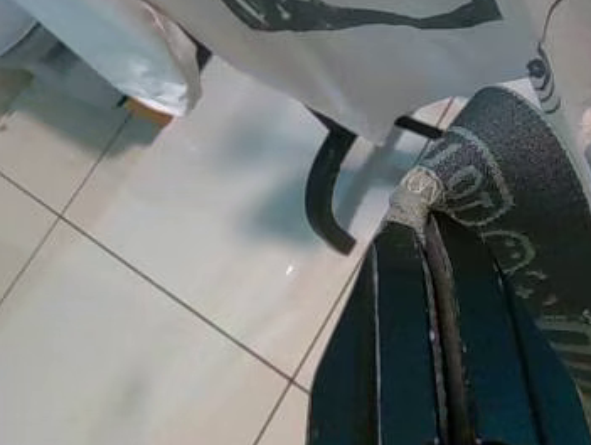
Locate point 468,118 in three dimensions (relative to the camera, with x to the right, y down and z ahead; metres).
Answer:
(0.028, -0.017, 0.107)

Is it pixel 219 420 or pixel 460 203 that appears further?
pixel 219 420

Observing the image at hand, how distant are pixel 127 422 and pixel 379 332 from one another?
3.109 feet

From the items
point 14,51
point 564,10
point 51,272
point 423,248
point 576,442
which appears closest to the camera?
point 576,442

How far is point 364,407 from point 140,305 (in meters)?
0.990

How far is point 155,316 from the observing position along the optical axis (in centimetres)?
101.3

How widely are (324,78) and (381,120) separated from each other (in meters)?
0.106

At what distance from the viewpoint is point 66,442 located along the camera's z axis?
1.008 m

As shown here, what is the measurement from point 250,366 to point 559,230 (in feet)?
2.698

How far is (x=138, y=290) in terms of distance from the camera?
1.047 metres

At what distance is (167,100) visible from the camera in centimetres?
52.8

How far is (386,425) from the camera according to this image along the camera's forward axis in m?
0.073

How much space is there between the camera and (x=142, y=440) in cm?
94.5

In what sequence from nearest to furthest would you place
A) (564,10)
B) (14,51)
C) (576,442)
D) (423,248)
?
(576,442)
(423,248)
(564,10)
(14,51)

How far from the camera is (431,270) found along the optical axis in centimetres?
9.2

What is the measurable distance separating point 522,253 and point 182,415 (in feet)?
2.855

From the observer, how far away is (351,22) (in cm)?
48.9

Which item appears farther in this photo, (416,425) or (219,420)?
(219,420)

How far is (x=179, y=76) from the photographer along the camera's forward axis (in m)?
0.514

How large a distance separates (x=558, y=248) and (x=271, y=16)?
0.420 meters

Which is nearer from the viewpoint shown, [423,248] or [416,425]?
[416,425]

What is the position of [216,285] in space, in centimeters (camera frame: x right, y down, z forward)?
(-10.9, 8.5, 97.8)

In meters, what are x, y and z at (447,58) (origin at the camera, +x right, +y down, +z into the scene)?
(0.118, -0.129, 0.515)
